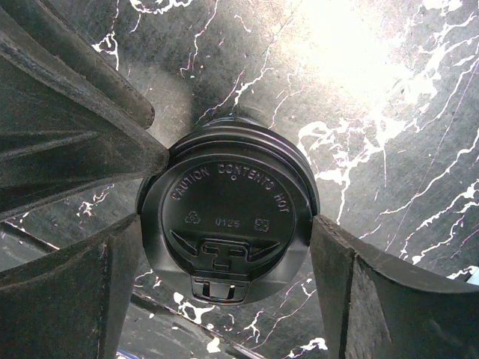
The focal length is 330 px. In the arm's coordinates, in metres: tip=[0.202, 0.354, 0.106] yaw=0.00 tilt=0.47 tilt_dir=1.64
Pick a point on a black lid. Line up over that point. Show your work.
Black lid: pixel (229, 206)
Going straight down, the gripper lands at: (225, 221)
Offset right in the image: about 0.002 m
Offset up in the image: about 0.010 m
Image right, in the arm's axes = (cos(yaw), sin(yaw)) = (cos(0.00), sin(0.00)) = (1.000, 0.000)
Image up, in the arm's axes = (-sin(yaw), cos(yaw)) = (0.000, 1.000)
Move = offset right * image right + offset up * image up = 0.002 * (1.000, 0.000) + 0.010 * (0.000, 1.000) = (0.002, 0.010) m
New position = tip + move = (0.202, 0.354) + (0.002, 0.010) = (0.204, 0.364) m
Length of the move = sqrt(0.002^2 + 0.010^2) = 0.010 m
Already lined up (within 0.02 m)? 0.010 < 0.02, so yes
